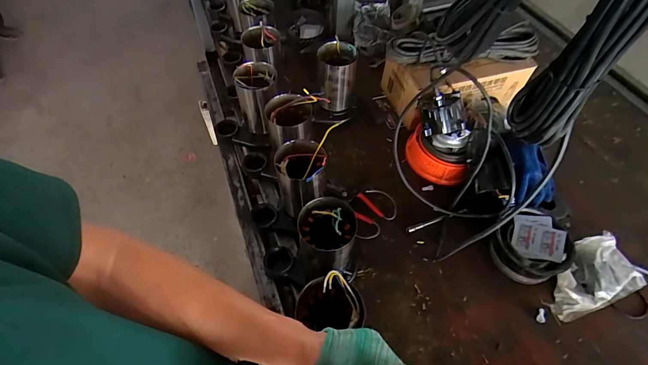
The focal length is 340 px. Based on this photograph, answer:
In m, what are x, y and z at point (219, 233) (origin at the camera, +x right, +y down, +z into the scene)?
(-0.513, 0.251, 1.671)

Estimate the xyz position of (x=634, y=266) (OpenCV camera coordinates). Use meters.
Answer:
(0.601, 0.163, 0.655)

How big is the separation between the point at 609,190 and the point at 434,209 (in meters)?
0.407

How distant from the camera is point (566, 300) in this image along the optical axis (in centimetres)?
58.8

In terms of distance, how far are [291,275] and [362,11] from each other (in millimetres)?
840

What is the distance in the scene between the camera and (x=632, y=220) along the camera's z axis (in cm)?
71.4

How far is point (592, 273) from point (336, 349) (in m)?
0.553

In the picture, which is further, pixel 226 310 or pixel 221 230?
pixel 221 230

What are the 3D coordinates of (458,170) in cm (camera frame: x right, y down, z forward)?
(29.3, -2.7, 73.8)

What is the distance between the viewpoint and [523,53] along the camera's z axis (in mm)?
809

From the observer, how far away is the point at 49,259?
0.851 feet

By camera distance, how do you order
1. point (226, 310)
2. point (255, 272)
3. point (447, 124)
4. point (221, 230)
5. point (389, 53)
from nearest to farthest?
point (226, 310) < point (255, 272) < point (447, 124) < point (389, 53) < point (221, 230)

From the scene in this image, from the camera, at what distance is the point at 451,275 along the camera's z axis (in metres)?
0.646

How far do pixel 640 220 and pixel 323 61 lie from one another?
76.3 centimetres

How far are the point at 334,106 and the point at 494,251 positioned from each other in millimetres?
471

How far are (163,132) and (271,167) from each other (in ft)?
4.164

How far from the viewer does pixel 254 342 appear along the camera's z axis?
14.18 inches

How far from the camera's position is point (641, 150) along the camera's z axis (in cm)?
84.7

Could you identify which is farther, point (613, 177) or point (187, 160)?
point (187, 160)

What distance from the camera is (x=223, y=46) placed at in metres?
1.015

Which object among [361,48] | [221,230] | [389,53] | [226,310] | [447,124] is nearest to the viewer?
[226,310]

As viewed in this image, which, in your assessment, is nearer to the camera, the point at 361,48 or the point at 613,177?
the point at 613,177

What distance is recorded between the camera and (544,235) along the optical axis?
632mm
